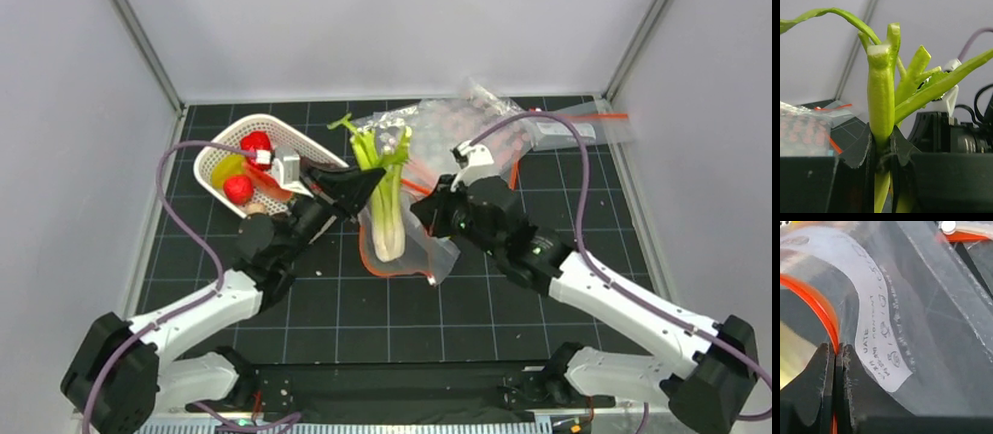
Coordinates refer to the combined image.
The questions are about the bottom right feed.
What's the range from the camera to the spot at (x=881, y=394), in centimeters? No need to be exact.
9
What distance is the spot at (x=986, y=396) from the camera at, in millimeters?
328
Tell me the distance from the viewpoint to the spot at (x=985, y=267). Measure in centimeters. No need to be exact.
37
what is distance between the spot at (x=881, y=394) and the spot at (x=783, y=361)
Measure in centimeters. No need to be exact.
6
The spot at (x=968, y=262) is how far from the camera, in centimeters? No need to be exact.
38
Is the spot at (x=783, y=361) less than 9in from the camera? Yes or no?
yes
